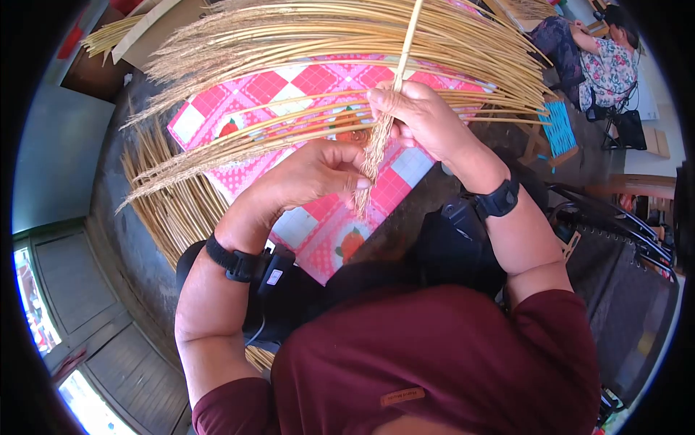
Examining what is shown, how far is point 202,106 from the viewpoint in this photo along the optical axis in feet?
1.026

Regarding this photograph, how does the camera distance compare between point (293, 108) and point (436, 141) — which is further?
point (293, 108)

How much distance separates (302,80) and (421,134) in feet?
0.879

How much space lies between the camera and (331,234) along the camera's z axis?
1.206ft

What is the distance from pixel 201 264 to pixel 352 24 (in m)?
0.451

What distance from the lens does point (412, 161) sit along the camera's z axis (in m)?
0.369

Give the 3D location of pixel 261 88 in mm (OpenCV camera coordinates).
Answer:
(-164, -230, 326)

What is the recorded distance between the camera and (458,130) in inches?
7.09

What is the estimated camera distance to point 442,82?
0.363 metres

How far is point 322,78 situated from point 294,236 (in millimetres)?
283

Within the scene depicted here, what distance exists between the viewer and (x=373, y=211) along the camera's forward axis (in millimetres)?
370

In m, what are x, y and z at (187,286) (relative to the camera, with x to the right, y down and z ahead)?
(-0.195, 0.082, 0.201)

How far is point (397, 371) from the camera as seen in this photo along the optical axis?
0.169 meters

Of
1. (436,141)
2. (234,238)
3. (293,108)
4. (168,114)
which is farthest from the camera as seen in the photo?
(168,114)

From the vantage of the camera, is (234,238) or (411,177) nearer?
(234,238)

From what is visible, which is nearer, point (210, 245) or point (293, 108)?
point (210, 245)

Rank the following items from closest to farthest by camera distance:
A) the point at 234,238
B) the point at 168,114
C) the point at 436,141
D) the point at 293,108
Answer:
1. the point at 436,141
2. the point at 234,238
3. the point at 293,108
4. the point at 168,114

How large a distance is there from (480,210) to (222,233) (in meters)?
0.292

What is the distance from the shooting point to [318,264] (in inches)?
14.65

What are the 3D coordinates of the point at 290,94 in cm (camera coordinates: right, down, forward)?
(-10.8, -21.3, 33.5)

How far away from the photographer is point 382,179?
36.7 centimetres

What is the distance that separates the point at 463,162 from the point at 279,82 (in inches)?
13.11

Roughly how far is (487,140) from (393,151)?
62.6 centimetres
